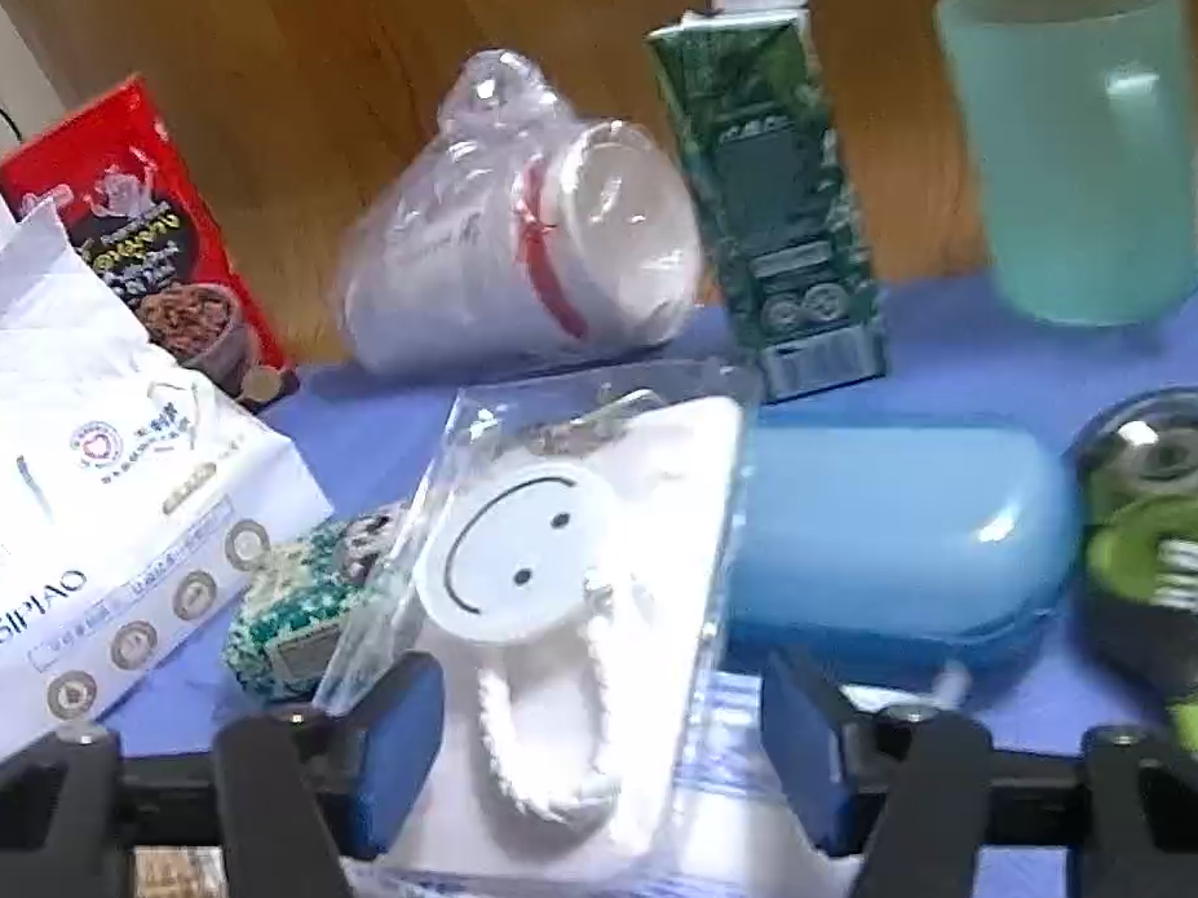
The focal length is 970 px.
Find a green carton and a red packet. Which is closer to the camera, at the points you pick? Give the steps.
Green carton: at (770, 185), depth: about 26.3 cm
Red packet: at (144, 237), depth: about 42.5 cm
Compare the depths: 26.3 < 42.5
Closer to the camera: green carton
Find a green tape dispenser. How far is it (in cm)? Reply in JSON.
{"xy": [1171, 534], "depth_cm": 15.5}
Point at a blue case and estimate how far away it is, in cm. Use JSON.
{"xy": [893, 534], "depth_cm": 16.9}
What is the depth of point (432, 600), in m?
0.178
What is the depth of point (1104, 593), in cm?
15.6
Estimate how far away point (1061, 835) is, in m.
0.083
